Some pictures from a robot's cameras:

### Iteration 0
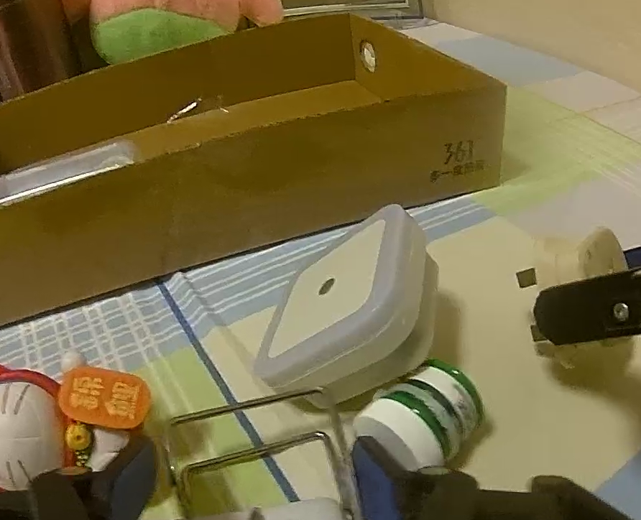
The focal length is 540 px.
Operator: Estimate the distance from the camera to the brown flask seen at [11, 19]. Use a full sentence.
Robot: Looking through the camera, the brown flask seen at [11, 19] is about 418 millimeters away.

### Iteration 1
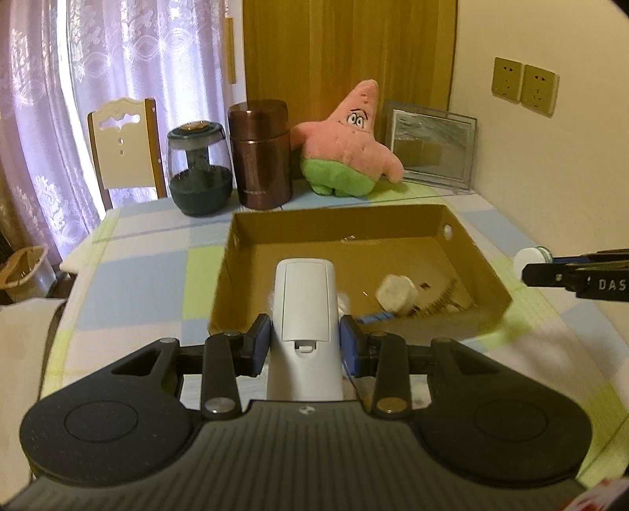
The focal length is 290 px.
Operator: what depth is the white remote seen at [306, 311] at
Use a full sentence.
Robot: The white remote seen at [306, 311] has a depth from the camera of 149 millimeters.
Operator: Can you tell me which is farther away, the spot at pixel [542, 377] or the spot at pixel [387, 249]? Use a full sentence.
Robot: Between the spot at pixel [542, 377] and the spot at pixel [387, 249], the more distant from the lens is the spot at pixel [387, 249].
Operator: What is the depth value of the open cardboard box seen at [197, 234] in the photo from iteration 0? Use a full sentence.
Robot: The depth at the open cardboard box seen at [197, 234] in the photo from iteration 0 is 252 millimeters.
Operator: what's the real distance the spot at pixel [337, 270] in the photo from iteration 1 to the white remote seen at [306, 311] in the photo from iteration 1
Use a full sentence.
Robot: A straight line from the spot at pixel [337, 270] in the photo from iteration 1 to the white remote seen at [306, 311] in the photo from iteration 1 would be 266 millimeters long.

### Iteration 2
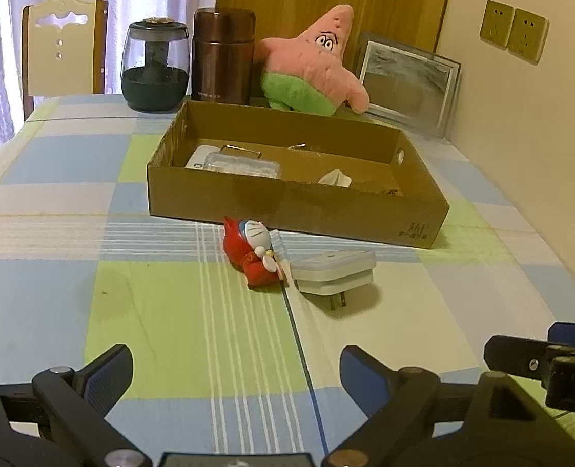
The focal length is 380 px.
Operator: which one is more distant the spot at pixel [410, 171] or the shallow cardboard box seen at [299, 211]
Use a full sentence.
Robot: When the spot at pixel [410, 171] and the shallow cardboard box seen at [299, 211] are compared by camera distance, the farther is the spot at pixel [410, 171].
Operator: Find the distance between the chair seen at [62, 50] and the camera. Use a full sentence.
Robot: Looking through the camera, the chair seen at [62, 50] is about 1048 millimeters away.
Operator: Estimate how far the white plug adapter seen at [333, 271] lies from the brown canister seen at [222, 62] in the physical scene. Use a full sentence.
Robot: From the brown canister seen at [222, 62] to the white plug adapter seen at [333, 271] it is 466 millimeters.

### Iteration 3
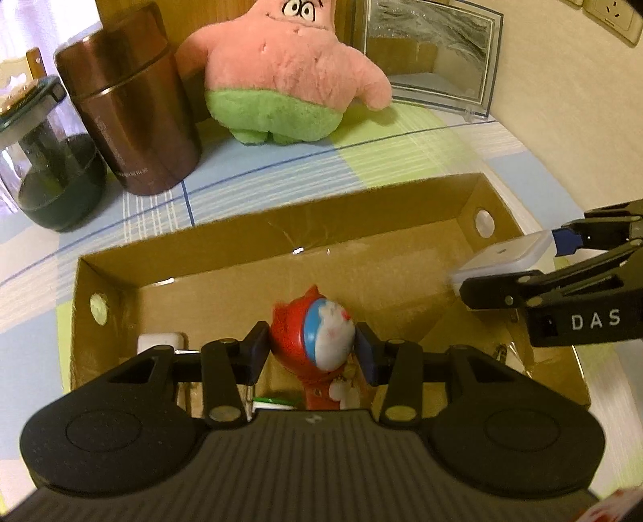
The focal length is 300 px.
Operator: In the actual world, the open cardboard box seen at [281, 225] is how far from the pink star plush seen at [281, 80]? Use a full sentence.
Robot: The segment joining the open cardboard box seen at [281, 225] and the pink star plush seen at [281, 80] has a length of 136 millimeters.
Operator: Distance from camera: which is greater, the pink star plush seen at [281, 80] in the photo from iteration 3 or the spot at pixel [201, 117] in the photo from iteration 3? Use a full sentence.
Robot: Between the spot at pixel [201, 117] in the photo from iteration 3 and the pink star plush seen at [281, 80] in the photo from iteration 3, the one that lies farther from the camera is the spot at pixel [201, 117] in the photo from iteration 3.

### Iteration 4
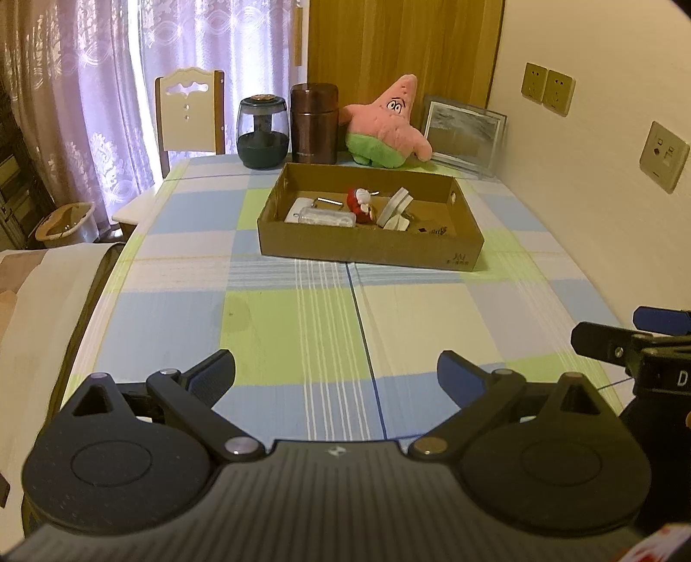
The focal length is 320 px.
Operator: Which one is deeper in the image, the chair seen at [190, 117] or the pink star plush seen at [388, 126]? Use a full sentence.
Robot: Between the pink star plush seen at [388, 126] and the chair seen at [190, 117], the one lying at greater depth is the chair.
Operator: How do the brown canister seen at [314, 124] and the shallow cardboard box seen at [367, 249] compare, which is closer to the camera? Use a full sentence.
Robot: Of the brown canister seen at [314, 124] and the shallow cardboard box seen at [367, 249], the lower depth value goes to the shallow cardboard box.

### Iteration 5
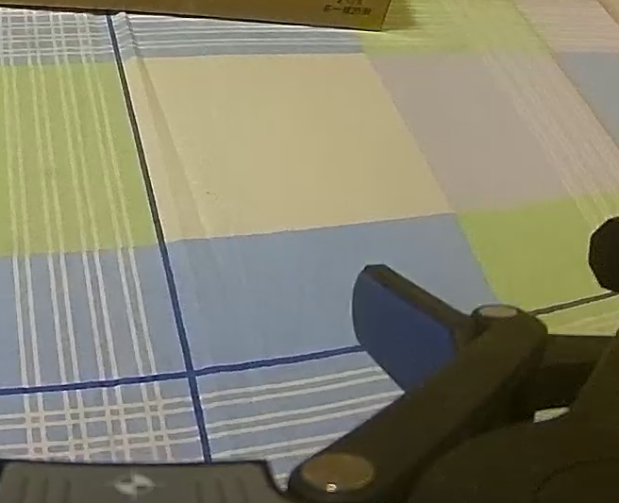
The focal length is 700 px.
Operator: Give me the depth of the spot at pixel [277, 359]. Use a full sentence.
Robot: The estimated depth of the spot at pixel [277, 359] from the camera is 335 millimeters.
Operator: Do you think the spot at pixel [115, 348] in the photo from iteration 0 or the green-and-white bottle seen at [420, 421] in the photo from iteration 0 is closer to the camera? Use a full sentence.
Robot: Between the spot at pixel [115, 348] in the photo from iteration 0 and the green-and-white bottle seen at [420, 421] in the photo from iteration 0, the lens is nearest to the green-and-white bottle seen at [420, 421] in the photo from iteration 0.
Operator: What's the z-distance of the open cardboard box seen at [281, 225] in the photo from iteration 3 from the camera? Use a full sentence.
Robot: The open cardboard box seen at [281, 225] in the photo from iteration 3 appears at a camera distance of 214 millimeters.
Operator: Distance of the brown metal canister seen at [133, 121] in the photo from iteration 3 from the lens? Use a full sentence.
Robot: From where the picture was taken, the brown metal canister seen at [133, 121] in the photo from iteration 3 is about 220 millimeters away.
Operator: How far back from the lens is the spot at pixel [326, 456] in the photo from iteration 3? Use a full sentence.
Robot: The camera is separated from the spot at pixel [326, 456] in the photo from iteration 3 by 48 millimeters.
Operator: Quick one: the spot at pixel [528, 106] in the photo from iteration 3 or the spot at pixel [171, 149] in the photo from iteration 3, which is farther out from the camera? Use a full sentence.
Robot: Of the spot at pixel [171, 149] in the photo from iteration 3 and the spot at pixel [528, 106] in the photo from iteration 3, the more remote from the camera is the spot at pixel [528, 106] in the photo from iteration 3.
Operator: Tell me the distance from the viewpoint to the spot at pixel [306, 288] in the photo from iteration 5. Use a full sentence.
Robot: The image puts the spot at pixel [306, 288] in the photo from iteration 5 at a depth of 362 millimeters.
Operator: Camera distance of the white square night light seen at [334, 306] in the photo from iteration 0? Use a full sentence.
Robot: The white square night light seen at [334, 306] in the photo from iteration 0 appears at a camera distance of 169 millimeters.
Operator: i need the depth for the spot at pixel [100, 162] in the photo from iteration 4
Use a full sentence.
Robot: From the look of it, the spot at pixel [100, 162] in the photo from iteration 4 is 1391 millimeters from the camera.
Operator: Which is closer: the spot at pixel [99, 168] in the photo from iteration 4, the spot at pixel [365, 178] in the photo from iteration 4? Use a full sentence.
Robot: From the camera's viewpoint, the closer of the spot at pixel [99, 168] in the photo from iteration 4 and the spot at pixel [365, 178] in the photo from iteration 4 is the spot at pixel [365, 178] in the photo from iteration 4.
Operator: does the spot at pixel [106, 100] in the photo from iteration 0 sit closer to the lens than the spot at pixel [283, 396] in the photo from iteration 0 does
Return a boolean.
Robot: False
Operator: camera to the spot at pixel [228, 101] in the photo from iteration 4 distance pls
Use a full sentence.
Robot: The camera sees the spot at pixel [228, 101] in the photo from iteration 4 at a depth of 1327 millimeters.
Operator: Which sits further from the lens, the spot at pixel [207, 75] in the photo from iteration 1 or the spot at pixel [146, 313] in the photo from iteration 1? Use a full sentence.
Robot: For the spot at pixel [146, 313] in the photo from iteration 1 versus the spot at pixel [207, 75] in the photo from iteration 1, the deeper object is the spot at pixel [207, 75] in the photo from iteration 1.
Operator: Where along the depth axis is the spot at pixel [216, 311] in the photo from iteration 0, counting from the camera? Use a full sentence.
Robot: The spot at pixel [216, 311] in the photo from iteration 0 sits 239 millimeters from the camera.
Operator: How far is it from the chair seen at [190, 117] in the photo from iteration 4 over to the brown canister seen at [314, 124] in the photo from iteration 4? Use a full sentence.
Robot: The vector from the chair seen at [190, 117] in the photo from iteration 4 to the brown canister seen at [314, 124] in the photo from iteration 4 has a length of 859 millimeters.
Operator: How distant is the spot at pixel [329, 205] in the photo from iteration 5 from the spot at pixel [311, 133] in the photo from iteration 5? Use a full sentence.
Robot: A string stretched from the spot at pixel [311, 133] in the photo from iteration 5 to the spot at pixel [329, 205] in the photo from iteration 5 would measure 56 millimeters.
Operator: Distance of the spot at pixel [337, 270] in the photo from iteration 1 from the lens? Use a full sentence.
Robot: From the lens, the spot at pixel [337, 270] in the photo from iteration 1 is about 411 millimeters away.
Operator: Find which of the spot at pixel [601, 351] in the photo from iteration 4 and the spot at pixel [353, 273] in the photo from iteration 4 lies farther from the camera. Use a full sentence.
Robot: Of the spot at pixel [601, 351] in the photo from iteration 4 and the spot at pixel [353, 273] in the photo from iteration 4, the camera is farther from the spot at pixel [353, 273] in the photo from iteration 4.
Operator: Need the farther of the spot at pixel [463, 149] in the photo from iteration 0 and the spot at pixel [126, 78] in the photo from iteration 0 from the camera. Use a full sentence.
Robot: Between the spot at pixel [126, 78] in the photo from iteration 0 and the spot at pixel [463, 149] in the photo from iteration 0, the one that lies farther from the camera is the spot at pixel [126, 78] in the photo from iteration 0.
